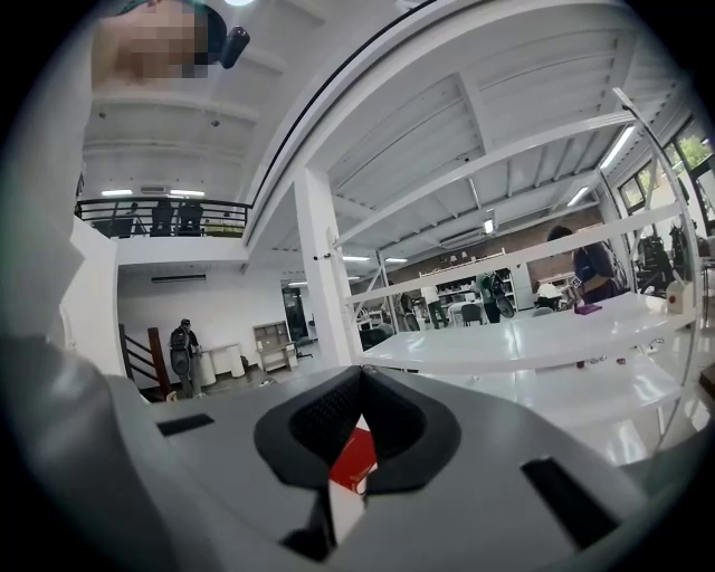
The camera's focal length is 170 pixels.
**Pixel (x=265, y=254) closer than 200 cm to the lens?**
Nope.

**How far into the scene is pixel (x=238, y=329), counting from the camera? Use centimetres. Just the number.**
353.9

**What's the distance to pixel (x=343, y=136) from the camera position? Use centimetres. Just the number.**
105.2

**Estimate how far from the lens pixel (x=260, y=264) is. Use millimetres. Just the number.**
4049

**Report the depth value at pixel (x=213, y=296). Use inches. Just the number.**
129.5

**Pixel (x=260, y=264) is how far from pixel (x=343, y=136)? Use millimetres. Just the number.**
3944

